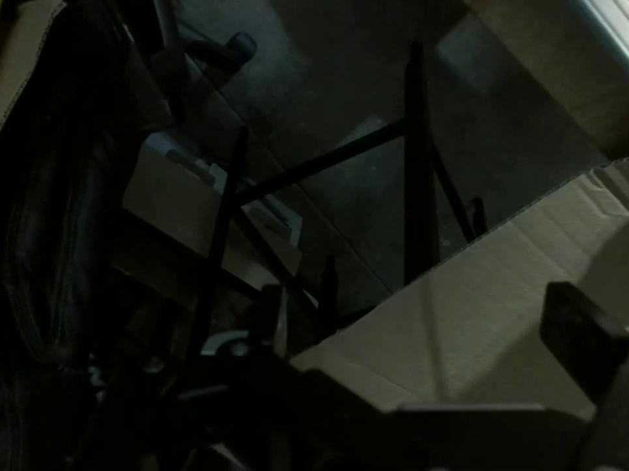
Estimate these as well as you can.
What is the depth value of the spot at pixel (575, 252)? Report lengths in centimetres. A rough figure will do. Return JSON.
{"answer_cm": 31}
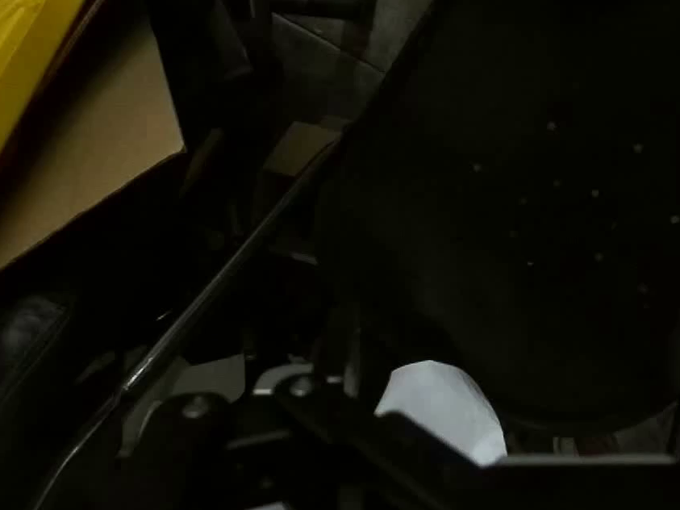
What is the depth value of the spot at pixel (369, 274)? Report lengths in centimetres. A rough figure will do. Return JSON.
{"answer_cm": 59}
